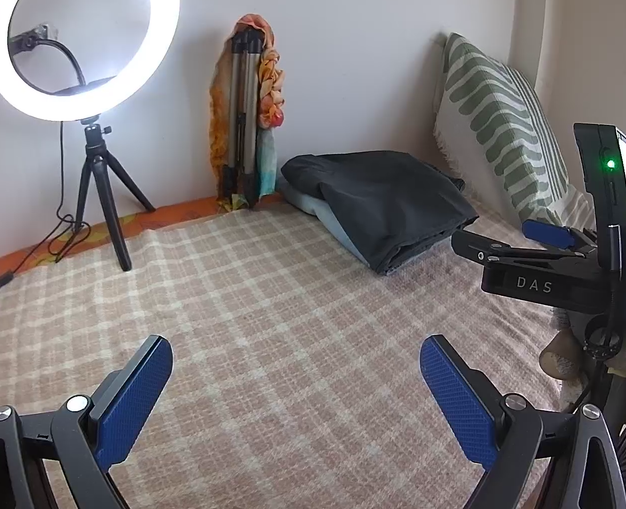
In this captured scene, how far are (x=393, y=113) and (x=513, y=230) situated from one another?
39.3cm

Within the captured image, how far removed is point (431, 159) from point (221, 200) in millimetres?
605

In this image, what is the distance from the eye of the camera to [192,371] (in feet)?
0.84

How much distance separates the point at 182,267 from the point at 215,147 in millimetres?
192

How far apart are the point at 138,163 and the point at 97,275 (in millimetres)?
181

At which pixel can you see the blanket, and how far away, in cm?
(252, 318), 32.0 cm

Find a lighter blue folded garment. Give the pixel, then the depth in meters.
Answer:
(310, 207), 0.465 meters

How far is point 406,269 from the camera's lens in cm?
42.2

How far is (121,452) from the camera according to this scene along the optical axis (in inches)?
2.35

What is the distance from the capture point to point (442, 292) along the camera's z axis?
1.300ft

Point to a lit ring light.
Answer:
(82,29)

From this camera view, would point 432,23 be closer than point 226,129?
No

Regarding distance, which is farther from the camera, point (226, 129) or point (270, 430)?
point (226, 129)

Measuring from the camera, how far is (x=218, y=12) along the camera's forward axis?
0.33m

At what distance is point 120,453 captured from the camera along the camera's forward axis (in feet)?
0.19

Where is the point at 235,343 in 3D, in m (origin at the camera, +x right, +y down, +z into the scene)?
(-0.076, 0.088, 0.291)

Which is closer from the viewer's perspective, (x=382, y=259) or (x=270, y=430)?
(x=270, y=430)

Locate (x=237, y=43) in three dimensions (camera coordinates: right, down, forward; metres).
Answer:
(-0.096, -0.275, 0.325)

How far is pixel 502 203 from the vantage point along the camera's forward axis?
629 millimetres

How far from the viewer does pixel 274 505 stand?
0.566 feet
